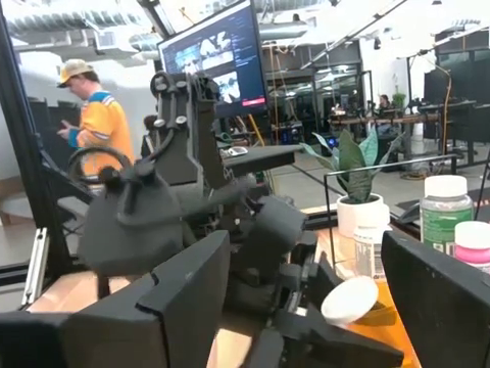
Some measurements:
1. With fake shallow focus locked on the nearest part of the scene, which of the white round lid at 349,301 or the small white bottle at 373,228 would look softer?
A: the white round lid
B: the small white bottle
B
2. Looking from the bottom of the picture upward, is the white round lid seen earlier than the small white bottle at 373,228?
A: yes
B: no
A
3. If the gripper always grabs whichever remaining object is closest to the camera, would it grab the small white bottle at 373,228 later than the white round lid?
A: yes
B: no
A
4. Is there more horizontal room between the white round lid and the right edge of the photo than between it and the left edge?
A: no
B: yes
A
